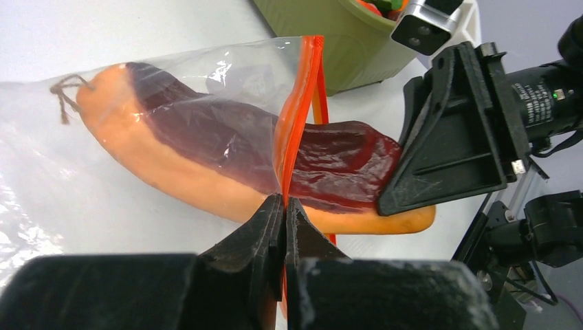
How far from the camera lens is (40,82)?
331mm

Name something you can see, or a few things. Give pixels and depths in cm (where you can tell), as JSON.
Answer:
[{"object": "zip-top bag", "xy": [227, 62]}, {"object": "zipper", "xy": [302, 89]}, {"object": "food", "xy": [172, 151], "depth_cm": 19.3}]

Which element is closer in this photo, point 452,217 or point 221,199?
point 221,199

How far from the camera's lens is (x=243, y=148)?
202 mm

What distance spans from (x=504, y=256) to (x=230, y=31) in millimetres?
574

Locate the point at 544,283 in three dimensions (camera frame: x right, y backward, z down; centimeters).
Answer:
(42.3, -50.2, 19.6)

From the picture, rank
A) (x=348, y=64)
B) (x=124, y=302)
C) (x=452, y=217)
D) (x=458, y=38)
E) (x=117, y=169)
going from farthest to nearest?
(x=452, y=217) → (x=348, y=64) → (x=117, y=169) → (x=458, y=38) → (x=124, y=302)

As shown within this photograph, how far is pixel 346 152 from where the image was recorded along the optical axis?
8.24 inches

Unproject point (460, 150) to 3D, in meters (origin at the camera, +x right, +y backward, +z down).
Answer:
(0.112, -0.202, -0.012)

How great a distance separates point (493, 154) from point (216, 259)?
0.191m

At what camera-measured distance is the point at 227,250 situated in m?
0.081

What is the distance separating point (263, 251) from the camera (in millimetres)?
82

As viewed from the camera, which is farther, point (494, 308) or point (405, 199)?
point (494, 308)

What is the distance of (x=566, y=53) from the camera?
20.2 centimetres

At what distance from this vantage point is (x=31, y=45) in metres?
0.346

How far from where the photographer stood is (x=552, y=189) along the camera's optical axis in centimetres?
65.8

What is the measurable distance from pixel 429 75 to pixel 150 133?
0.213 meters

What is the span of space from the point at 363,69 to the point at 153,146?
0.344 meters
